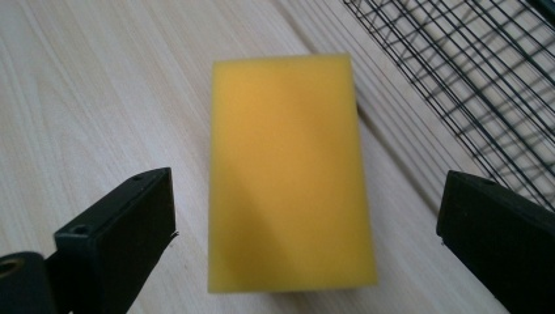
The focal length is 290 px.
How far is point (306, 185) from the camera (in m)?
0.13
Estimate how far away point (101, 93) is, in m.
0.17
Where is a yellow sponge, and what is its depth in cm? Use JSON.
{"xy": [289, 237], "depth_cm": 12.1}
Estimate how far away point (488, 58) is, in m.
0.17
